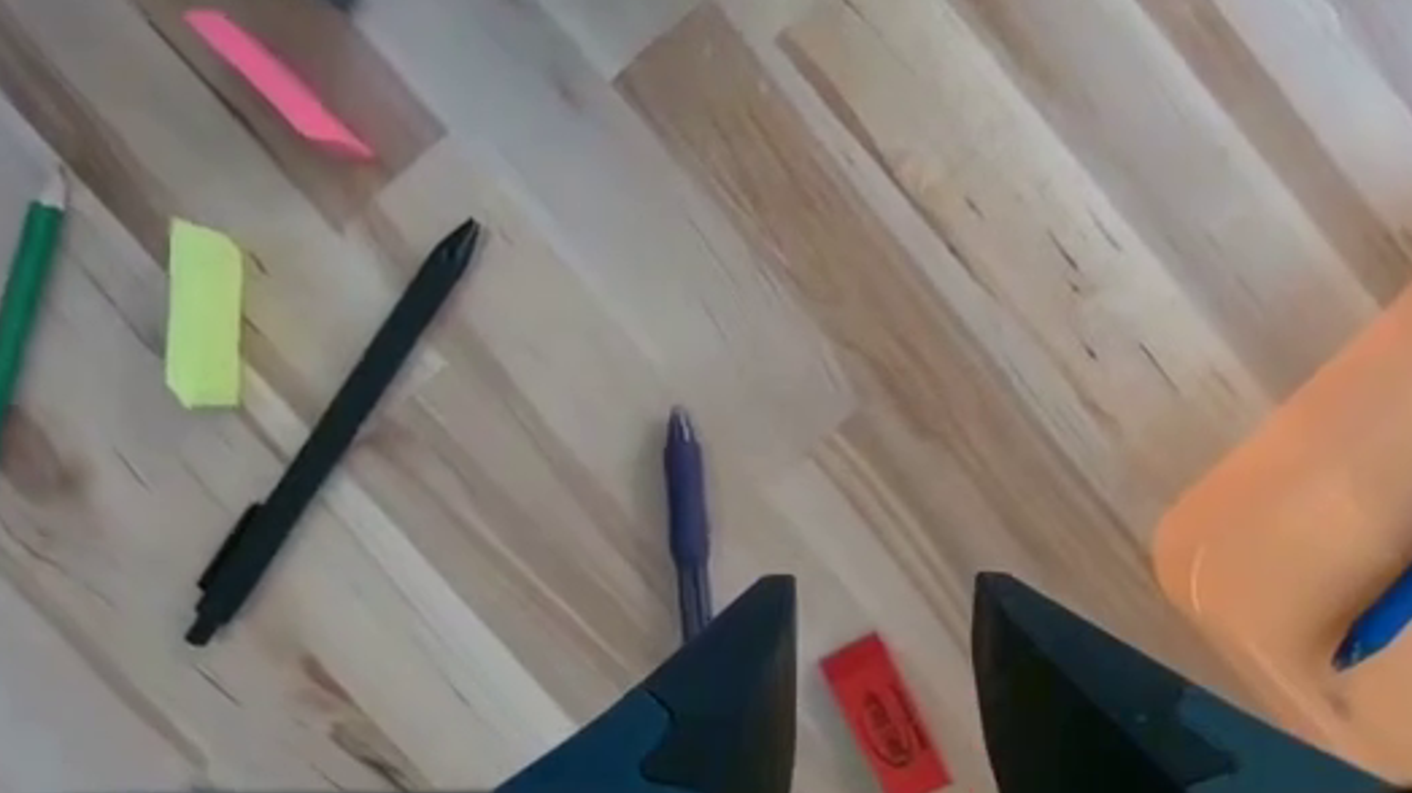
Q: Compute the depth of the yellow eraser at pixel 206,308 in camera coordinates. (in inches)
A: Maybe 9.4 inches.
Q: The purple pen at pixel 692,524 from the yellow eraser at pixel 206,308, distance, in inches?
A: Looks like 5.7 inches.
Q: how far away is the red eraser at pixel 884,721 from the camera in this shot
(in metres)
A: It's 0.259 metres away.
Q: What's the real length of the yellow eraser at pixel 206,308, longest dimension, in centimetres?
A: around 5.0 centimetres
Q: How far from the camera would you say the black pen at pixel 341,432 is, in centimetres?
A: It's 24.9 centimetres away.
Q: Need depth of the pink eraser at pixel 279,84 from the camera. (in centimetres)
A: Maybe 22.9 centimetres.
